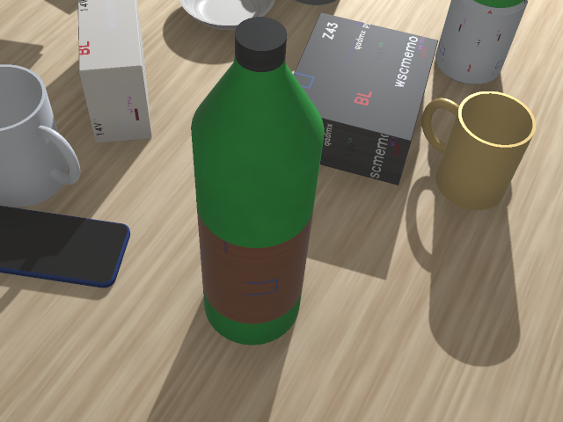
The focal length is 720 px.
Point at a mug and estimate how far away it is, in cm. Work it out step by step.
Pixel: (476, 160)
Edge pixels: (474, 94), (492, 206)
Size in pixels = sqrt((492 - 474)^2 + (206 - 94)^2) = 113 px
Actual size: about 11.7 cm
Depth = focal length * actual size / size in pixels = 720 * 11.7 / 113 = 74.5 cm
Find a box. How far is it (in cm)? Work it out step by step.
Pixel: (113, 69)
Edge pixels: (79, 72), (144, 66)
Size in pixels = sqrt((144 - 79)^2 + (72 - 66)^2) = 65 px
Actual size: about 6.1 cm
Depth = focal length * actual size / size in pixels = 720 * 6.1 / 65 = 67.6 cm
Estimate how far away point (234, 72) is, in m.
0.43
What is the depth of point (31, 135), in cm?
65.0
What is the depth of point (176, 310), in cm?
65.2
